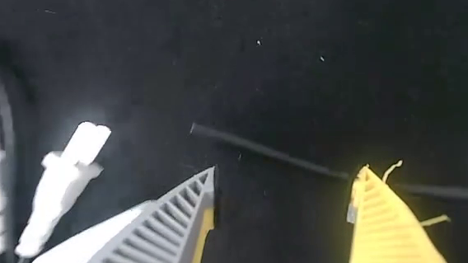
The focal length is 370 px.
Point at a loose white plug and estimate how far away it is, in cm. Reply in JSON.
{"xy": [60, 180], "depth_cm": 14.1}
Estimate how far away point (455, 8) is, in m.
0.168
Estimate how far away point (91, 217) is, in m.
0.158
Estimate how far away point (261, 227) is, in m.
0.160
